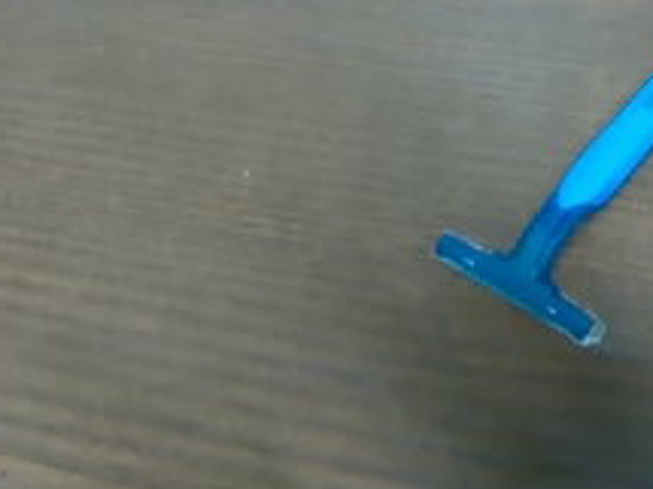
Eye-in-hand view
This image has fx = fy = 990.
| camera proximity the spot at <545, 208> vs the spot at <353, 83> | the spot at <545, 208> |
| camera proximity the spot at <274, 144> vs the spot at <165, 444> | the spot at <165, 444> |
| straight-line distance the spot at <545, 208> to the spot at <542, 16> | 78mm |
